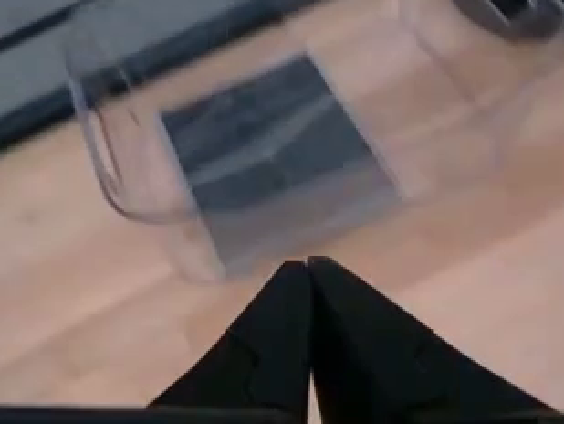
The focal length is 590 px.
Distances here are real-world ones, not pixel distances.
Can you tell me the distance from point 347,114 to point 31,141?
0.24 metres

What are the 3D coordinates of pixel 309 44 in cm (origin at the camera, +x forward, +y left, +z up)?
(46.5, -2.0, 13.2)

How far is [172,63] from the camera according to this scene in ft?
1.52

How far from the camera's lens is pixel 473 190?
0.39m

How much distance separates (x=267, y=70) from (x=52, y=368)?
0.26m

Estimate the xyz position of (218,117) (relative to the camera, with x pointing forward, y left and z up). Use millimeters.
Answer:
(435, 48, 70)

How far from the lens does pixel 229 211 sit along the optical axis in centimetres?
39.6

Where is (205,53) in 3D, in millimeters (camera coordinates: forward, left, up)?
(469, 63, 128)

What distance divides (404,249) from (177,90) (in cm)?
21.0

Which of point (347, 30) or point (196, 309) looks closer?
point (196, 309)

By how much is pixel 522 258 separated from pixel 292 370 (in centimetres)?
33.1

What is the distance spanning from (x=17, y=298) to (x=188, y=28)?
0.25 meters

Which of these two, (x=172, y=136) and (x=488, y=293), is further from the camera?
(x=172, y=136)

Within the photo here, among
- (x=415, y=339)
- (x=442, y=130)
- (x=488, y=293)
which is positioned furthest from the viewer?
(x=442, y=130)

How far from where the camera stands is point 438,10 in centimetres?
47.1

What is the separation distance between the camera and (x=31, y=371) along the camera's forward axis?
1.156ft

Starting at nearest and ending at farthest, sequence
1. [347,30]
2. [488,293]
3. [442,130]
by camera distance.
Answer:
[488,293] < [442,130] < [347,30]

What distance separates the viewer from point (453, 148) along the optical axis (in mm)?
407

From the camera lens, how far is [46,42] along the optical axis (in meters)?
1.83

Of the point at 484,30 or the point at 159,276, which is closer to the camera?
the point at 159,276

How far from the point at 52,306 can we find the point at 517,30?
0.38 m

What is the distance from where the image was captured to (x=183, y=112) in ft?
1.44

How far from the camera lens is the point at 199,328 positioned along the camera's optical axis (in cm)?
35.9
